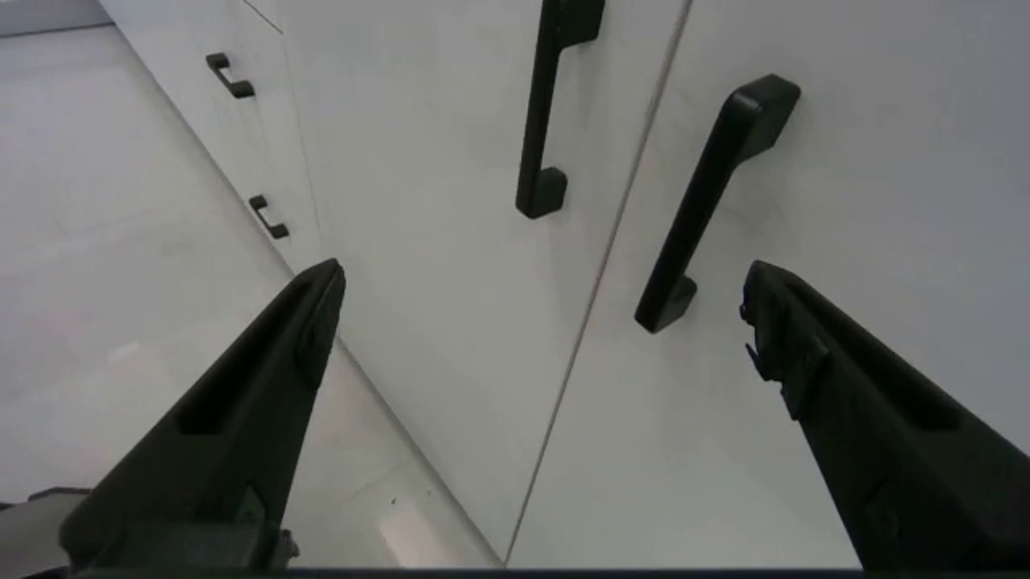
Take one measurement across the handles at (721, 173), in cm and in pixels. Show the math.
Real size ≈ 9.3 cm
Opposite edges: (641, 324), (774, 76)
Apparent size = √((774 - 641)² + (324 - 76)²) = 281 px
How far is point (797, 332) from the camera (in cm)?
9.5
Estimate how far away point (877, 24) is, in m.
0.124
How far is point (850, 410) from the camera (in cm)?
8.1
